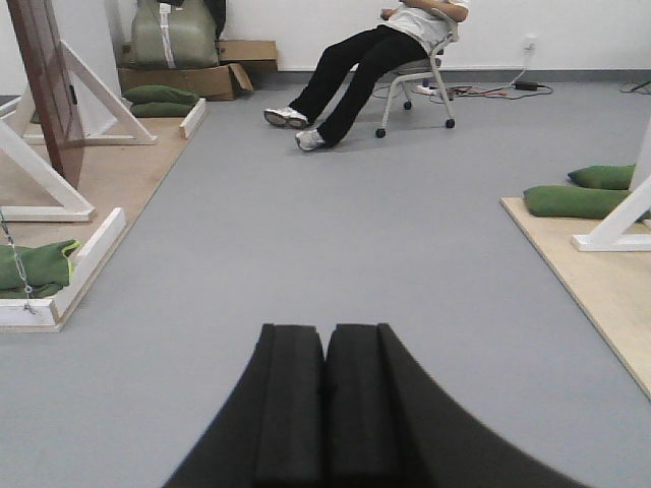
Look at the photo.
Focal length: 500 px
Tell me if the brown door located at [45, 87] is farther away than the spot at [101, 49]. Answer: No.
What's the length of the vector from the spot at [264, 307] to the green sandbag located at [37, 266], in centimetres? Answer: The distance is about 67.3 centimetres.
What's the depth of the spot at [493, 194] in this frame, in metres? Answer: Its depth is about 2.325 metres.
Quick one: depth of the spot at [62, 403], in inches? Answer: Around 49.2 inches.
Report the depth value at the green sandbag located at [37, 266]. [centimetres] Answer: 148.6 centimetres.
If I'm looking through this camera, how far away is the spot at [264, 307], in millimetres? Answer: The spot at [264, 307] sits about 1583 millimetres away.
